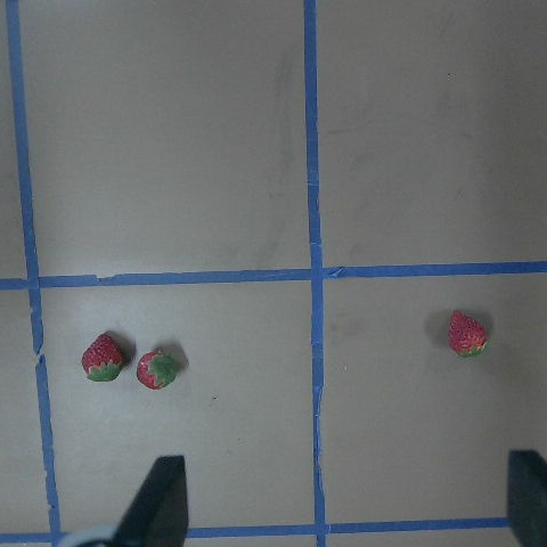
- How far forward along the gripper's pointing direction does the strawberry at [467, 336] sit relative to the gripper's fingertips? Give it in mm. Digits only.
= 279
